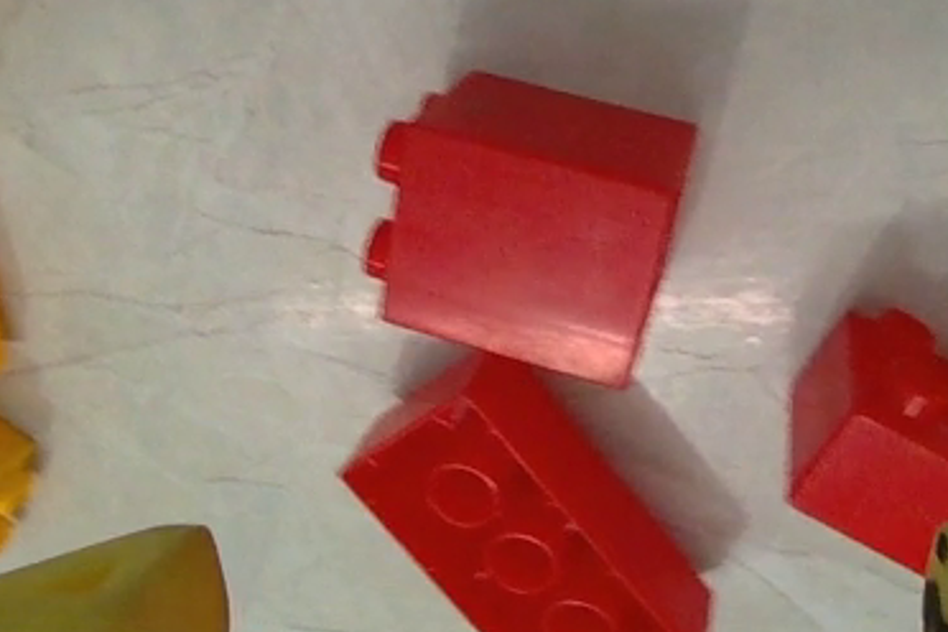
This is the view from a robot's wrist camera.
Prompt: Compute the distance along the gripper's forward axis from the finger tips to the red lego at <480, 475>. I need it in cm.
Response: 6.1 centimeters

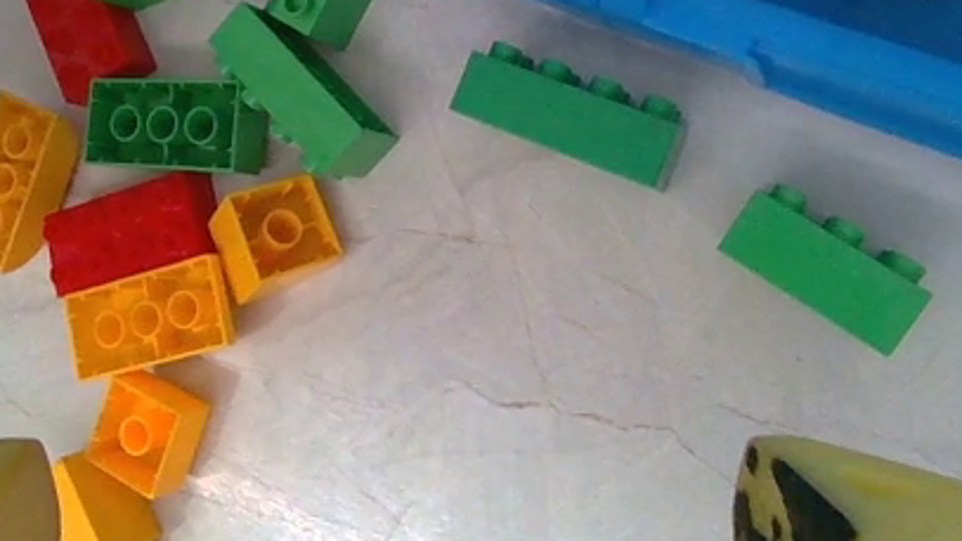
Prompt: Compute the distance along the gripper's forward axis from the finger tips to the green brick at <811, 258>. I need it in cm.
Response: 13.1 centimeters

